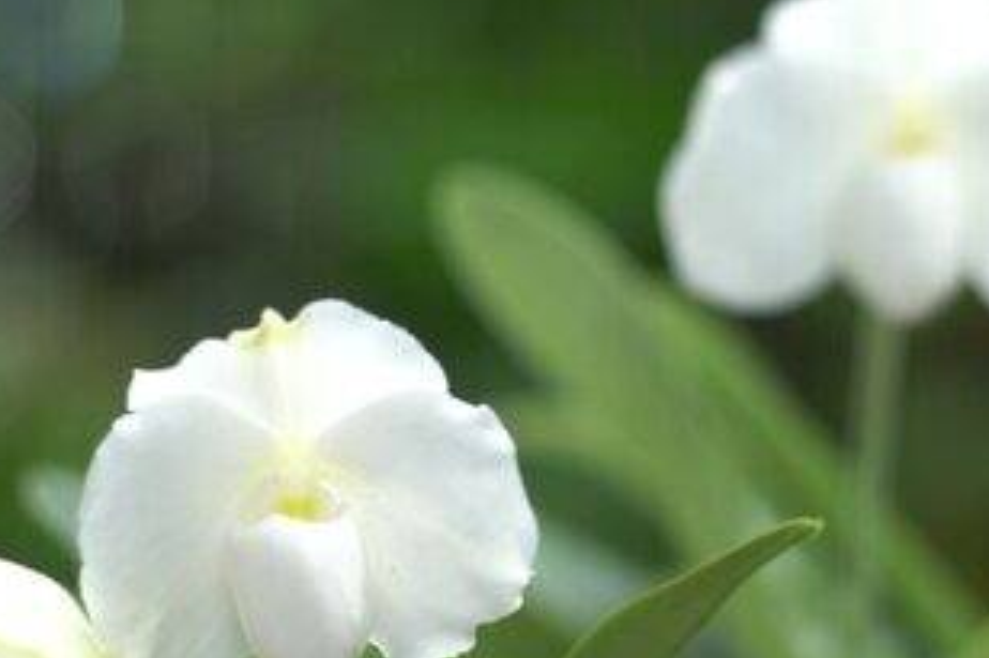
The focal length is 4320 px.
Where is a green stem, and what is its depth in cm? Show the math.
Pixel: (875, 467)
Edge pixels: (858, 656), (881, 322)
Size in the image = sqrt((881 - 858)**2 + (656 - 322)**2) = 335 px
Actual size ~ 4.9 cm
Distance from the camera = focal length * actual size / size in the image = 4320 * 4.9 / 335 = 63.2 cm
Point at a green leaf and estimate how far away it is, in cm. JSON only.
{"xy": [650, 441], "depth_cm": 63.5}
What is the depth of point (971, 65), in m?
0.61
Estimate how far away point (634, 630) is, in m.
0.52
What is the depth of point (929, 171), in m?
0.60
